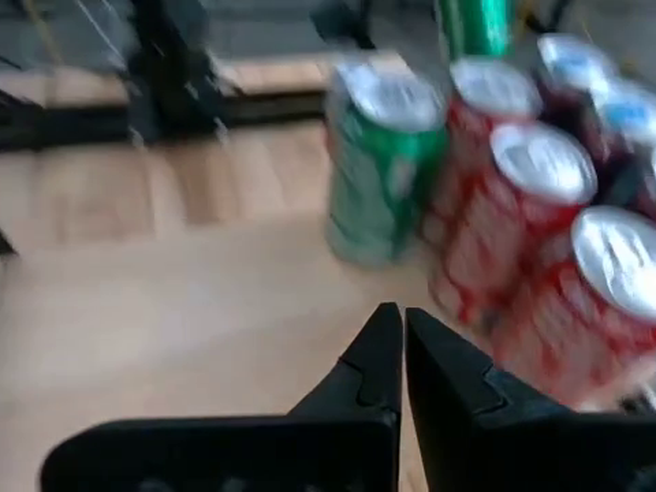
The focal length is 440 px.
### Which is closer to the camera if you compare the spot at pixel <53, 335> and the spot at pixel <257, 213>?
The spot at pixel <53, 335>.

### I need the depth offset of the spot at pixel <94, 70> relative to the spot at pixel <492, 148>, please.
My estimate is 490 millimeters.

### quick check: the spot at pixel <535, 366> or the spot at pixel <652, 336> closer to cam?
The spot at pixel <652, 336> is closer.

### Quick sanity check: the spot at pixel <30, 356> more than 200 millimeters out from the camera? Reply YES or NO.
YES

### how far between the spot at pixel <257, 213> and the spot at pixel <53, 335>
Just about 297 millimeters.

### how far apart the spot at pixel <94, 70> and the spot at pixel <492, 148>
approx 695 millimeters

